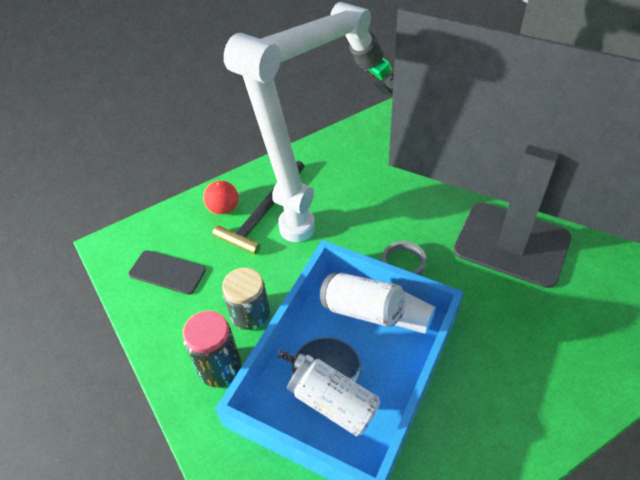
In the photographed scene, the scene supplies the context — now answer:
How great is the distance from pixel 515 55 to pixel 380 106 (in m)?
0.66

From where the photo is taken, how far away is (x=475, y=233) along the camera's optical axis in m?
1.29

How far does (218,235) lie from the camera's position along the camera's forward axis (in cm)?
130.9

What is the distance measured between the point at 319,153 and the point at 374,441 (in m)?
0.74

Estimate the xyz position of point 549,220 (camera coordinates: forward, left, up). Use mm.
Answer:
(1317, -509, 43)

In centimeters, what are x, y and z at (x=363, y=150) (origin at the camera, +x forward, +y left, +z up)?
(148.7, -10.9, 22.4)

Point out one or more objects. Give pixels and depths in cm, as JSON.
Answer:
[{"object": "monitor", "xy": [518, 137], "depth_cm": 106.9}]

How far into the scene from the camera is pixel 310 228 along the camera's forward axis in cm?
129.4

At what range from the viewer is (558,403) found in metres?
1.05

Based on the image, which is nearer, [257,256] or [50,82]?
[257,256]

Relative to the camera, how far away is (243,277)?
1.12 meters

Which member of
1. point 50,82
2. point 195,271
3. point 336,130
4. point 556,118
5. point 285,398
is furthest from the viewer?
point 50,82

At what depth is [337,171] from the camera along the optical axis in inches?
56.86

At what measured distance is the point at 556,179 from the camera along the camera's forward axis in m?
1.10

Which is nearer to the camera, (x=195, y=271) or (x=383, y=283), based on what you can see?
(x=383, y=283)

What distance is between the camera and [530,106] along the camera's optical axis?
3.320 feet

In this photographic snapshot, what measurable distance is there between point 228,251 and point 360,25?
1.816ft

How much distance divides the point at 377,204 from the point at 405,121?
25.8cm
